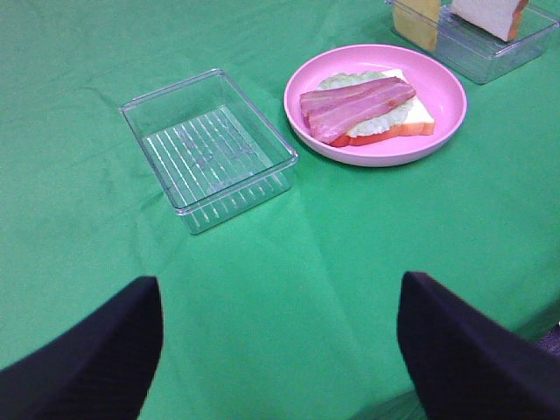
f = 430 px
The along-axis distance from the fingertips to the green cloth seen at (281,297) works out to 9 in.
